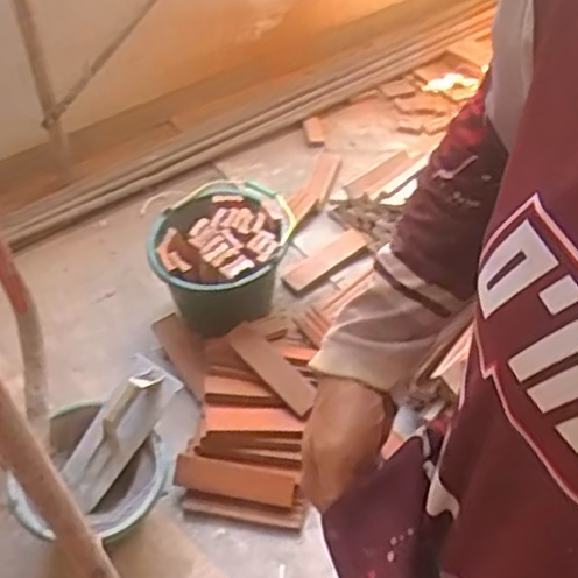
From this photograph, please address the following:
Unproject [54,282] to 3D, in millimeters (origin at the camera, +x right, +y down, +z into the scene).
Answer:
(-553, -15, 1815)

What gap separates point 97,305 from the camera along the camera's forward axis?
1778 mm

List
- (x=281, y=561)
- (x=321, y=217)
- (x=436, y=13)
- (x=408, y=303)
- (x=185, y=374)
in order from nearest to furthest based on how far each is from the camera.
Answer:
1. (x=408, y=303)
2. (x=281, y=561)
3. (x=185, y=374)
4. (x=321, y=217)
5. (x=436, y=13)

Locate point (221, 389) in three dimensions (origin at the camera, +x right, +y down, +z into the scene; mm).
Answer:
(-133, 200, 1533)

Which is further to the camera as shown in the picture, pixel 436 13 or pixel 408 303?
pixel 436 13

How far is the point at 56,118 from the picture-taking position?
5.957 ft

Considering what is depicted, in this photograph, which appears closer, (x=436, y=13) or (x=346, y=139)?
(x=346, y=139)

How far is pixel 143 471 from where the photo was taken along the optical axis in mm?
1348

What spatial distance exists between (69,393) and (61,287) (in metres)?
0.294

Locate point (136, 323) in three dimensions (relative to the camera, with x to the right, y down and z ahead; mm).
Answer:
(-348, 79, 1764)

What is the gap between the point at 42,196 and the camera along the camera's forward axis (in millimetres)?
2000

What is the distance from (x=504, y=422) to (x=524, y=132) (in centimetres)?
11.0

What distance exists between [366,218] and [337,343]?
4.675ft

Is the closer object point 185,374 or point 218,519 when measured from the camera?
point 218,519

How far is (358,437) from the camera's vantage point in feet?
1.586

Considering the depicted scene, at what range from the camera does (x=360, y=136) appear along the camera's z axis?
7.192 feet

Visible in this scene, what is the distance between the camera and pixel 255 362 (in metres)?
1.596

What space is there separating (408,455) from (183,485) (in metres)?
1.048

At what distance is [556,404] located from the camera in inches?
10.37

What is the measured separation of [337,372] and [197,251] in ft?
3.633

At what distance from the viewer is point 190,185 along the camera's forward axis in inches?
79.26

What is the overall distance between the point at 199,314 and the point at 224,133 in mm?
658

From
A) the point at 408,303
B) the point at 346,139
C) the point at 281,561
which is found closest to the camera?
the point at 408,303
